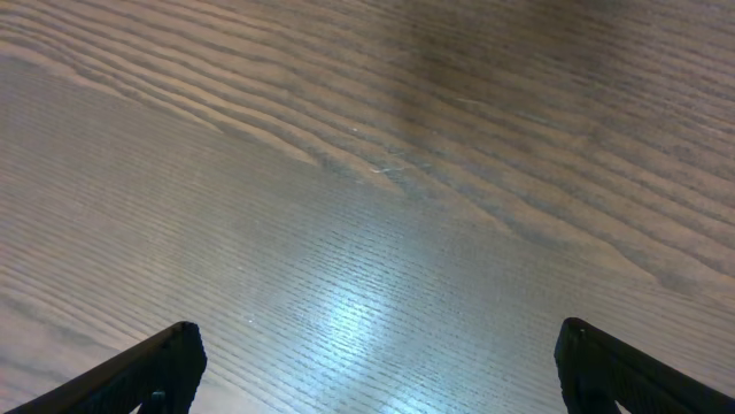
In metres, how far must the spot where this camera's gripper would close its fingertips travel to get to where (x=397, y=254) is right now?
0.153

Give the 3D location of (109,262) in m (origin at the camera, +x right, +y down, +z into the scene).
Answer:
(-0.202, 0.042, 0.286)

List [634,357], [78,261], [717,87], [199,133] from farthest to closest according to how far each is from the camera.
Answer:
[78,261] > [199,133] > [717,87] > [634,357]

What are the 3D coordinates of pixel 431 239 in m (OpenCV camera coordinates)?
(0.039, 0.021, 0.243)

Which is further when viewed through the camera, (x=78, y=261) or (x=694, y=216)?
(x=78, y=261)

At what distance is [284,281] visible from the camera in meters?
0.263

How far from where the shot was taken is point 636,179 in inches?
8.64

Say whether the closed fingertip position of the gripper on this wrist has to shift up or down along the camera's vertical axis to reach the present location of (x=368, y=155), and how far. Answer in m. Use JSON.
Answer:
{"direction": "up", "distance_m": 0.068}

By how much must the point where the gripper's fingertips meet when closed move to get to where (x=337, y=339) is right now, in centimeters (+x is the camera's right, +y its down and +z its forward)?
(-2.2, 5.8, 16.5)

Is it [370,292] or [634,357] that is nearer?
[634,357]

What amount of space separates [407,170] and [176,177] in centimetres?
16.7

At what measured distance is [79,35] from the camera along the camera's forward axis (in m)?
0.273

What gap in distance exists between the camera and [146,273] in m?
0.281

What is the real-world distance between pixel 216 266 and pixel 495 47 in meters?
0.239

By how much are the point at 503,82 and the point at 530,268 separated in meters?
0.117

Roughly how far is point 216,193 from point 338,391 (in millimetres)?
165

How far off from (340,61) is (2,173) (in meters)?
0.288

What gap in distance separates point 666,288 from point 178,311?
1.080ft

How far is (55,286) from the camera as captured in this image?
0.297 metres

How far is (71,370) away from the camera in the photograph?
0.990ft

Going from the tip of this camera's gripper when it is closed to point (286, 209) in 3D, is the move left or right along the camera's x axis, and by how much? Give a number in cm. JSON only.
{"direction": "left", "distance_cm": 5.7}

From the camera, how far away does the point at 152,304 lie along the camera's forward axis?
283 mm

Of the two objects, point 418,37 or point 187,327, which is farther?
point 418,37

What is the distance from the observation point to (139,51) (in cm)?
26.6

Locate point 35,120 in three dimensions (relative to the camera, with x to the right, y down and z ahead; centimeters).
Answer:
(-26.0, -6.8, 28.6)

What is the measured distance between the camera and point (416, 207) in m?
0.243

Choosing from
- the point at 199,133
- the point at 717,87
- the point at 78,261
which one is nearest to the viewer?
the point at 717,87
